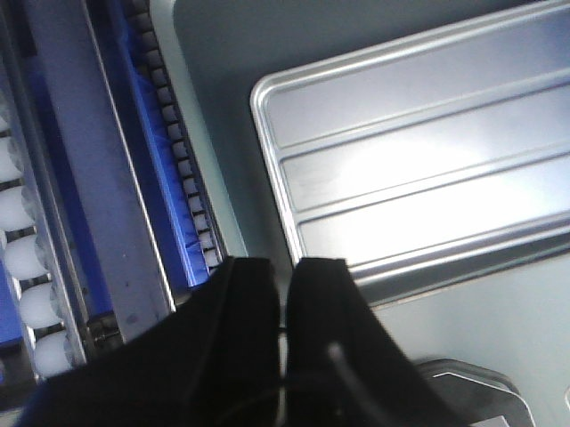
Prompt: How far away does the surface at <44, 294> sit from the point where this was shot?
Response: 29.5 centimetres

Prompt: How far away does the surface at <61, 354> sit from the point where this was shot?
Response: 28.9 centimetres

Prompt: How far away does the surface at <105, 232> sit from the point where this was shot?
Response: 27.4 centimetres

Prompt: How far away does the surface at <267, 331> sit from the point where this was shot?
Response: 8.6 centimetres

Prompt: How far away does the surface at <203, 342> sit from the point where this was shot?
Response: 7.3 centimetres

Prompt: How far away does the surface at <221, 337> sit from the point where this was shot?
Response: 7.9 centimetres

